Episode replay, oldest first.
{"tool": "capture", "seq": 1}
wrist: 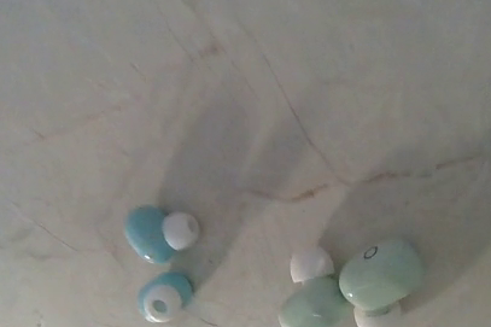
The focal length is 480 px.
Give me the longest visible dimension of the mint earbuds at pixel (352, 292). Around 25 millimetres.
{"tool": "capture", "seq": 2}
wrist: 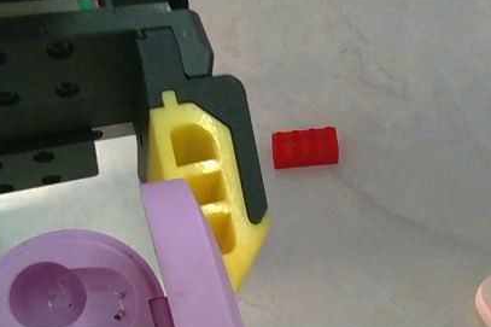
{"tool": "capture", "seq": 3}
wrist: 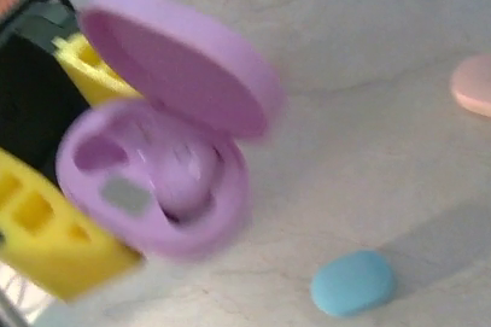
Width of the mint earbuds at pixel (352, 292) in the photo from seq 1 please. Around 16 millimetres.
